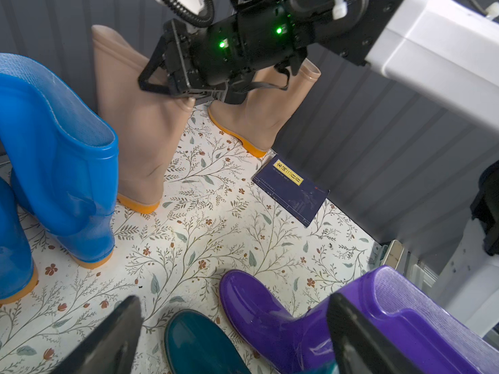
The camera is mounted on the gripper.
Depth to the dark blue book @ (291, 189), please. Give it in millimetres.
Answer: 626 millimetres
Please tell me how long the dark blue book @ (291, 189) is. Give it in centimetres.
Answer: 19.0 centimetres
